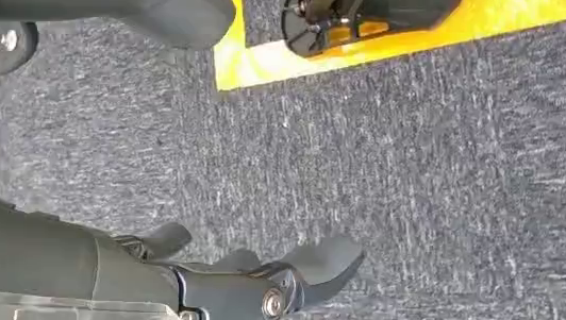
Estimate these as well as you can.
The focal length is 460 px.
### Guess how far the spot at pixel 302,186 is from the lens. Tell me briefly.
It's roughly 62.6 centimeters from the lens.

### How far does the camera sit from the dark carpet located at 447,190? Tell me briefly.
Maybe 54.8 centimeters.

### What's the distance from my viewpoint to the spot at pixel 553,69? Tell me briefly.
Around 50.2 centimeters.

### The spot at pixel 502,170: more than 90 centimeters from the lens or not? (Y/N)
N.

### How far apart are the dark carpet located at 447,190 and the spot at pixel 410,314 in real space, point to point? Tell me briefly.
I'd say 15.3 centimeters.

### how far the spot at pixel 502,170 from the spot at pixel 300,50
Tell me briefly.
Best guess: 28.1 centimeters.

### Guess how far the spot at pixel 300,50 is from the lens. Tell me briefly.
61.4 centimeters from the camera.

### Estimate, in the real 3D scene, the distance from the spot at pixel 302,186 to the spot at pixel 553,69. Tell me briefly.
Straight line: 31.2 centimeters.

